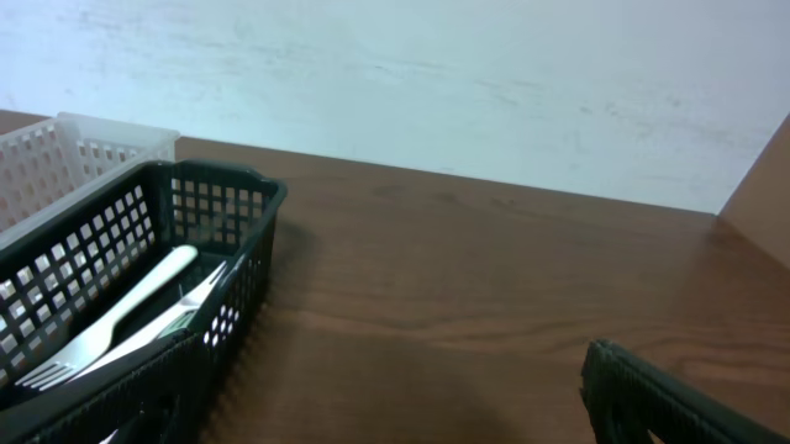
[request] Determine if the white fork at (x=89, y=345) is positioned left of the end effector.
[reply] Yes.
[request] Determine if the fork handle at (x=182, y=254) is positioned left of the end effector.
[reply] Yes.
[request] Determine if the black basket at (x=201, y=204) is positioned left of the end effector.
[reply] Yes.
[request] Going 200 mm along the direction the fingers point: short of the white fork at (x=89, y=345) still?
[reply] No.
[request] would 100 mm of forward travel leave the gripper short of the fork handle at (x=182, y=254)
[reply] Yes.
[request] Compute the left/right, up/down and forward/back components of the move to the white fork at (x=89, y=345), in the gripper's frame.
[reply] 204 mm to the left, 117 mm down and 135 mm forward.
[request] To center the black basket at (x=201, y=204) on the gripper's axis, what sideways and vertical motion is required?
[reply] 173 mm to the left and 65 mm down.
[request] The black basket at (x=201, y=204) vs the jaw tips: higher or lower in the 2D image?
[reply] Higher.
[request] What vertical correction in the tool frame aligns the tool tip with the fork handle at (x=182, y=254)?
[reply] 105 mm down.
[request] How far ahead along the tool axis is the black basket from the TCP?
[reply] 261 mm.
